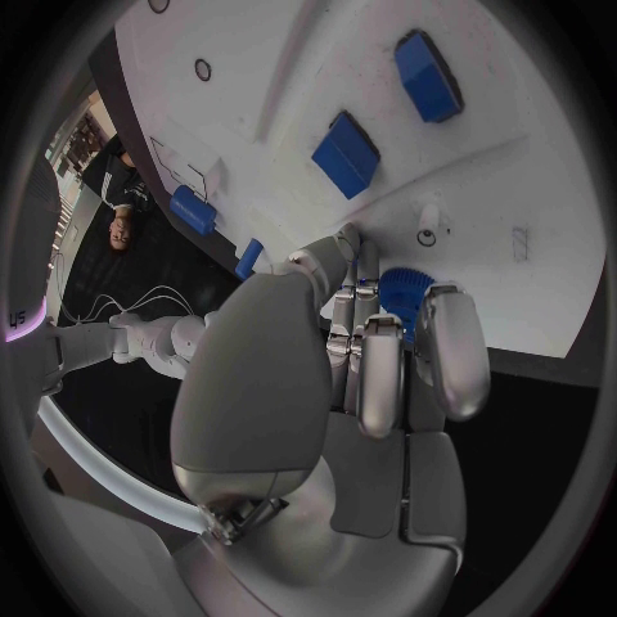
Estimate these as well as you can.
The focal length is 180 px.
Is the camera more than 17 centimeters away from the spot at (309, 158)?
No.
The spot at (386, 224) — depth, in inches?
The depth is 3.8 inches.
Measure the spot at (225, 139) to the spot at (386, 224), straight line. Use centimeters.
Somewhere around 12.0 centimeters.
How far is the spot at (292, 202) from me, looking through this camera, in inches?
About 4.8 inches from the camera.
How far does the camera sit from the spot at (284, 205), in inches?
Looks like 5.1 inches.
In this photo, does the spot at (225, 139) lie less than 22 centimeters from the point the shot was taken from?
Yes.
